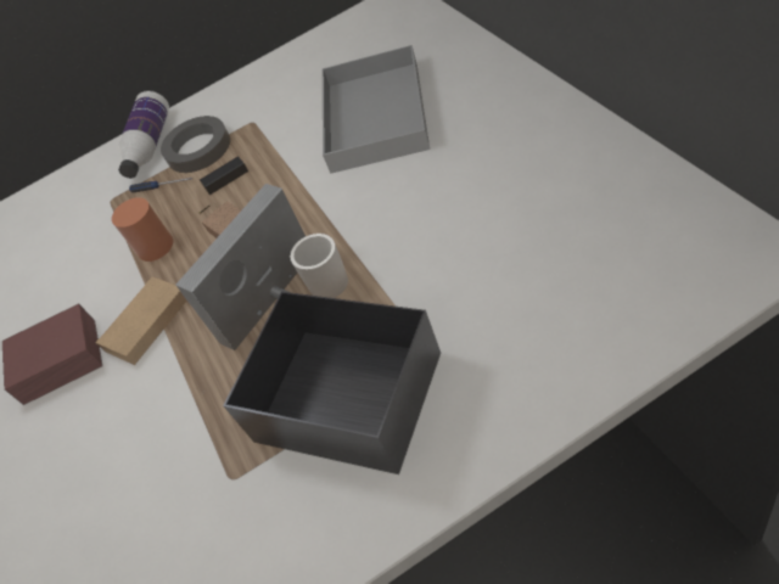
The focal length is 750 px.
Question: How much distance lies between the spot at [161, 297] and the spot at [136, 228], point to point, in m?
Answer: 0.11

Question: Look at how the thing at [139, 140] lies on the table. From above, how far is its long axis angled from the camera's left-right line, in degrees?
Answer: 88

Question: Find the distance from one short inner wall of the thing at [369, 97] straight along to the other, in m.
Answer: 0.22

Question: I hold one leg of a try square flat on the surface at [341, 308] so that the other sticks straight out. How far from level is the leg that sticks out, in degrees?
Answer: 0

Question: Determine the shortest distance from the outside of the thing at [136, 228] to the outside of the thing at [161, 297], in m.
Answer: 0.06

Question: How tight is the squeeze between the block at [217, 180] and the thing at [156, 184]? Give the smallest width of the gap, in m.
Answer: 0.03

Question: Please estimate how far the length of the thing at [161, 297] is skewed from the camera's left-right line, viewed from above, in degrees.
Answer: 60

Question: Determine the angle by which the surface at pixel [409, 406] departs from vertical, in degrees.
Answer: 0

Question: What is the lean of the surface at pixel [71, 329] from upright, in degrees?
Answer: 90

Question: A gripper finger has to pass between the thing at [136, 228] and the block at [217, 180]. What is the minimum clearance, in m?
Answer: 0.09

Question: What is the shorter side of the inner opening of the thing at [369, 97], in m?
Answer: 0.15

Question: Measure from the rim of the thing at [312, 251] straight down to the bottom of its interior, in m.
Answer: 0.06

